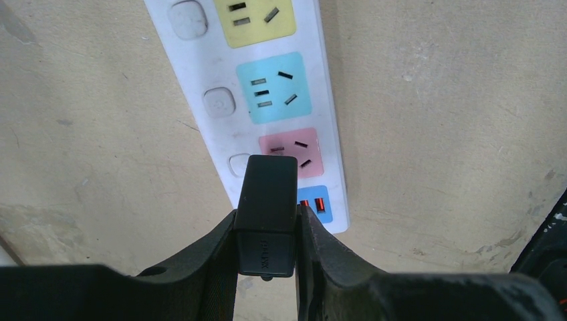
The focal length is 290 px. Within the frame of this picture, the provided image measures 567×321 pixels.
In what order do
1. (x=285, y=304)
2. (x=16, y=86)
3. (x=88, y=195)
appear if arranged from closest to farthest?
1. (x=16, y=86)
2. (x=88, y=195)
3. (x=285, y=304)

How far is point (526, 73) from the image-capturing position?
170mm

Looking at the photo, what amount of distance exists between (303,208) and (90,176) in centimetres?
18.9

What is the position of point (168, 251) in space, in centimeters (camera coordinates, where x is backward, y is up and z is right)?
(-27.5, -8.5, -11.5)

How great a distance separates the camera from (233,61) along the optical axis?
0.143 meters

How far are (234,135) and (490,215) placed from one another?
0.218 metres

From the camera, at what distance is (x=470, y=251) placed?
26.1 centimetres

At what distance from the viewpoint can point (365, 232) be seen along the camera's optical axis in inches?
9.88

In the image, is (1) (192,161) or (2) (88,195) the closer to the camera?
(1) (192,161)

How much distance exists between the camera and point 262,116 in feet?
0.521

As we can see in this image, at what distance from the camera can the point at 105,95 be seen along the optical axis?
7.38 inches

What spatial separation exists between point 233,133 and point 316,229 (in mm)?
84

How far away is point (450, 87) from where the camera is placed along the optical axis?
6.96 inches

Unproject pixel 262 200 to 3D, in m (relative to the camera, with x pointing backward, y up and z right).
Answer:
(-0.125, -0.016, -0.011)

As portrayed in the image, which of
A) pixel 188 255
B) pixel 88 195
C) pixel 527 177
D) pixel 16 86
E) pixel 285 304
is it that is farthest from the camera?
pixel 285 304

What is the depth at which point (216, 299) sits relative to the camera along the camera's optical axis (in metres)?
0.088

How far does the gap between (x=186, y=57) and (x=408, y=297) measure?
0.144 meters

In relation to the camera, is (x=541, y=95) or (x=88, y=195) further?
(x=88, y=195)

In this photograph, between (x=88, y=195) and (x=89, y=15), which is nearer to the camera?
(x=89, y=15)

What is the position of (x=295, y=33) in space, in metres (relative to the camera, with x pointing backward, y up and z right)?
(-0.134, 0.061, 0.003)

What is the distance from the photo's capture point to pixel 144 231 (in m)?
0.260

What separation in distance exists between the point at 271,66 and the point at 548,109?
0.180 meters

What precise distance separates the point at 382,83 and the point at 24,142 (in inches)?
10.16
